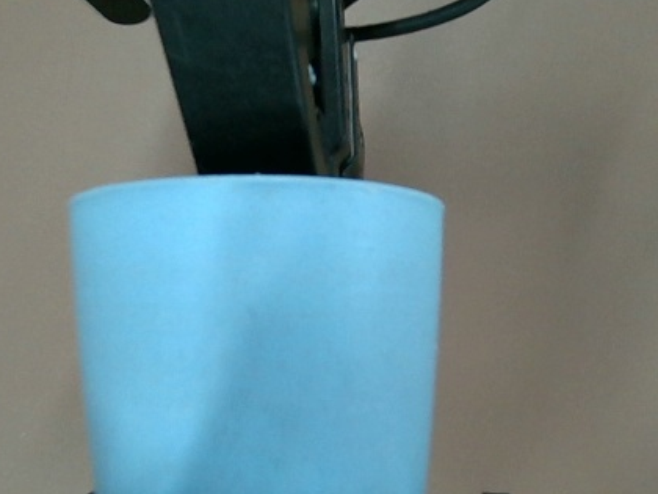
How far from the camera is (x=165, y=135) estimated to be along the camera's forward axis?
0.470 meters

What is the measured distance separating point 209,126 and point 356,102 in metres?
0.069

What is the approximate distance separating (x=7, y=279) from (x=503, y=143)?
0.396 metres

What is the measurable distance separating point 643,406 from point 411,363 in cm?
44.6

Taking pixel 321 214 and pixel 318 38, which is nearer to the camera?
pixel 321 214

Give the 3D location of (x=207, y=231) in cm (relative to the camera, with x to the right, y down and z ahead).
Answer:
(-2.1, -0.3, 10.5)

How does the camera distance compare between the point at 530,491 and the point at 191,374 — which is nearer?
the point at 191,374

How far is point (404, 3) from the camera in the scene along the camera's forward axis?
0.518 metres

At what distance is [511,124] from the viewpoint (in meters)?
0.510

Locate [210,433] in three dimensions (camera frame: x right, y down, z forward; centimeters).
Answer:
(-2.1, 3.3, 10.6)

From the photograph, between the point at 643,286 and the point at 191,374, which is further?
the point at 643,286

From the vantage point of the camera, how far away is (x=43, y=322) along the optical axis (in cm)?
43.2

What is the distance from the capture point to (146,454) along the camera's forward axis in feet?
0.357

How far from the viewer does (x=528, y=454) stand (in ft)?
1.505

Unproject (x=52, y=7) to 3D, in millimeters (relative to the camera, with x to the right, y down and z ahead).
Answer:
(-209, -181, 478)

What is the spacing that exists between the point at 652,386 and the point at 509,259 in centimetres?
15.8

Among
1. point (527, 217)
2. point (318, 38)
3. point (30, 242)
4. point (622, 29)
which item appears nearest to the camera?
point (318, 38)

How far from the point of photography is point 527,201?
49.9cm

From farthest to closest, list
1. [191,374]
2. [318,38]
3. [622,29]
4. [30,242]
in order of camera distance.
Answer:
1. [622,29]
2. [30,242]
3. [318,38]
4. [191,374]

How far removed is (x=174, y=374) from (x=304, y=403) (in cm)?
2.4

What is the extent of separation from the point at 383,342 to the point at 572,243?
42.9 cm

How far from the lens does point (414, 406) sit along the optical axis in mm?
120

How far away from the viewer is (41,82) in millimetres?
466
